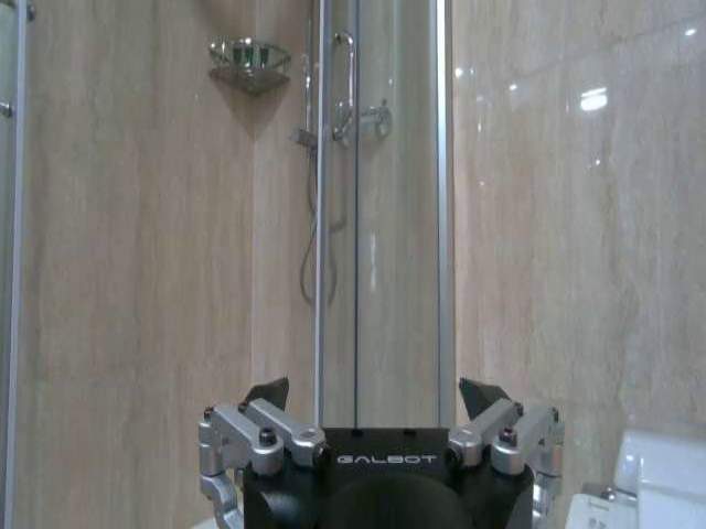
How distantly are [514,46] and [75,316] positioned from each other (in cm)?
130.3

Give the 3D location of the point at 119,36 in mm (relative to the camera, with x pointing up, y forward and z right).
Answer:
(544, 1116, -744)

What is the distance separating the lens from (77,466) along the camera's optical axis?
1010mm

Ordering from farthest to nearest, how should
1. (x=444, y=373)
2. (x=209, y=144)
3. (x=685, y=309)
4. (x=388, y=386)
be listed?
1. (x=209, y=144)
2. (x=388, y=386)
3. (x=444, y=373)
4. (x=685, y=309)

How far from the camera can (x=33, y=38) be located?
0.92 meters

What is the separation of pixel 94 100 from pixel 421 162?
97.6 centimetres

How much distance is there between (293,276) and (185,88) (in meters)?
0.63

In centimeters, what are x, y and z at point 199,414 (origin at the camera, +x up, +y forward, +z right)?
(-39.5, 129.1, -57.3)

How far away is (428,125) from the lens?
1.01 metres

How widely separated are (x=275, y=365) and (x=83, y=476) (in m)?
0.61

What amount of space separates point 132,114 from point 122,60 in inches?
4.87

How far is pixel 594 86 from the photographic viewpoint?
2.592 ft

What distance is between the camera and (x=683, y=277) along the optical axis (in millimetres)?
683

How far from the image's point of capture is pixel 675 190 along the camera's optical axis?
69.8 cm

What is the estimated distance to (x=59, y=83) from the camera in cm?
99.4

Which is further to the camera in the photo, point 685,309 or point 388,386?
point 388,386

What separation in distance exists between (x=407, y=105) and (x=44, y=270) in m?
1.07

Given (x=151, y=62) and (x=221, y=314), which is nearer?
(x=151, y=62)

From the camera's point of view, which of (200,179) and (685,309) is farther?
(200,179)

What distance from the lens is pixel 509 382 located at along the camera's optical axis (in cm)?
85.8

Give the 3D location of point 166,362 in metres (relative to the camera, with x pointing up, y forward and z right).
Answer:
(-0.237, 1.213, -0.651)

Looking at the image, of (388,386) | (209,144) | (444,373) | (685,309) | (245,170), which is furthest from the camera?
(245,170)

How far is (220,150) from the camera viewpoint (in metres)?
1.38
